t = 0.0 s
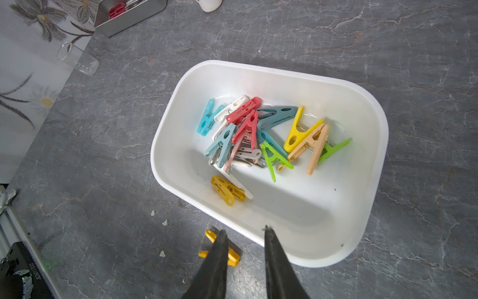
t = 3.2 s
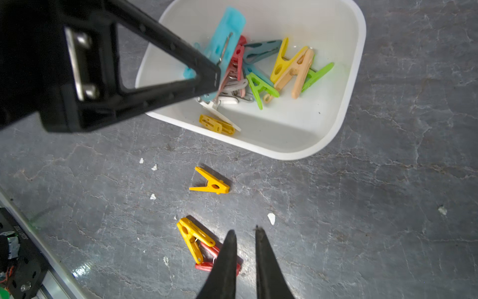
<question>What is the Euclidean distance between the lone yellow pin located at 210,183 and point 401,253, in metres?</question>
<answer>0.211</answer>
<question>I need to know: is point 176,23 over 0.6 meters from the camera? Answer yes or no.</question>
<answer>no</answer>
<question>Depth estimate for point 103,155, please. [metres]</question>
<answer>0.304</answer>
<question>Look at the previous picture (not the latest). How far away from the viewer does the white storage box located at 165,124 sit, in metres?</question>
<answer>0.226</answer>
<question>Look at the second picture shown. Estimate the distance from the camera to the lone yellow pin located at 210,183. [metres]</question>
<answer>0.221</answer>
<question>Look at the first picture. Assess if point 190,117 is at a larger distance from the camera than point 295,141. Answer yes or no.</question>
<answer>yes</answer>
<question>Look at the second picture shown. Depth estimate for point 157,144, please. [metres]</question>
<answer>0.272</answer>
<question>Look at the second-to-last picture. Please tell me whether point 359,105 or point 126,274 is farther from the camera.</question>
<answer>point 126,274</answer>
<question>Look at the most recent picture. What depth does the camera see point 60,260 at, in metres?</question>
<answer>0.286</answer>
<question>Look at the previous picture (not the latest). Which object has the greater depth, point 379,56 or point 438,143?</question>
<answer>point 379,56</answer>
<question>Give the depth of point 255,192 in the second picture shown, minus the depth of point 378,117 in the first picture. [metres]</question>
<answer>0.066</answer>
